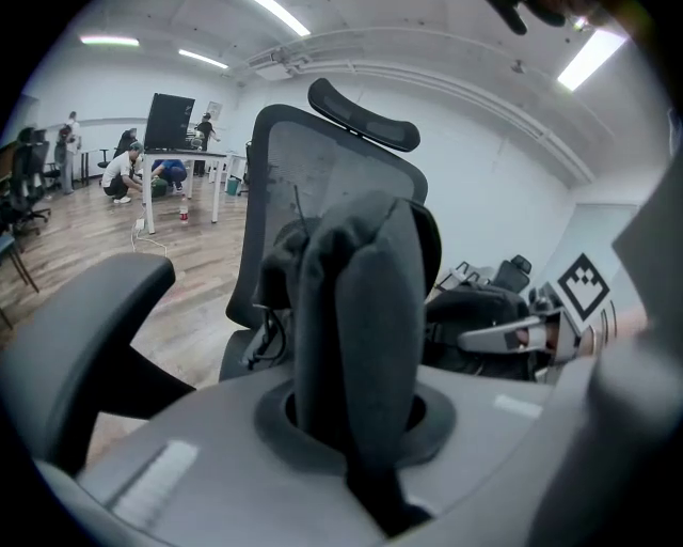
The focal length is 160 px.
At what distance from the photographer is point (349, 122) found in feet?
1.155

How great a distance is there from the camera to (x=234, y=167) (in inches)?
117.00

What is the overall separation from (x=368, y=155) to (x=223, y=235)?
1694 millimetres

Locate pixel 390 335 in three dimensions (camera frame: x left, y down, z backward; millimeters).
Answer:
(-18, 26, -60)

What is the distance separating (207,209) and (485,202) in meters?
3.974

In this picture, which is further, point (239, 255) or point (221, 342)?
point (239, 255)

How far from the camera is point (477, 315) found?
0.535 feet

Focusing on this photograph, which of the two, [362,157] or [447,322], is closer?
[447,322]

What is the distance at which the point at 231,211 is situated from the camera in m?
1.999

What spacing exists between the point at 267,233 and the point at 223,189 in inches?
149.60

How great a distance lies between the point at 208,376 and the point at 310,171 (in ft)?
2.939

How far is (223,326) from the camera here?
0.740m

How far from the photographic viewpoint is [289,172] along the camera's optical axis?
1.066 ft

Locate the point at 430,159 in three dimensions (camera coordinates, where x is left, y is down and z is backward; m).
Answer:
(-1.286, -1.676, -1.964)

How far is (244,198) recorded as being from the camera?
268.5 cm

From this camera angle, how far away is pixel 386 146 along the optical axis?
1.364 ft

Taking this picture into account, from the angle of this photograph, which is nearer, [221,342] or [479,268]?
[221,342]

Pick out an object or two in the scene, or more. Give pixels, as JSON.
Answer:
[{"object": "thick padded strap", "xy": [359, 309]}]
